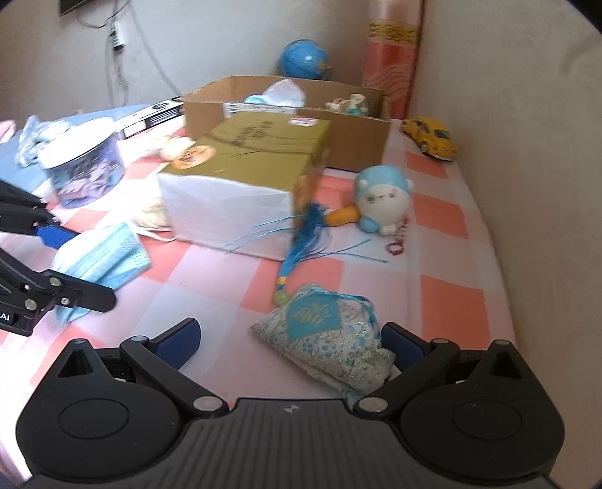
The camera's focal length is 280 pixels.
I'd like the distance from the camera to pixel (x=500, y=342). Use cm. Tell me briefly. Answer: The camera sees pixel (x=500, y=342) at a depth of 7.5 cm.
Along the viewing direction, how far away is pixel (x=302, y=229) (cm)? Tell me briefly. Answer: In camera coordinates, pixel (x=302, y=229) has a depth of 19.9 cm.
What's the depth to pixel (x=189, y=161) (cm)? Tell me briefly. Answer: Pixel (x=189, y=161) lies at roughly 17.1 cm from the camera.
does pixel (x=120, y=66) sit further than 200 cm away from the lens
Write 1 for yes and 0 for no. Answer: 0
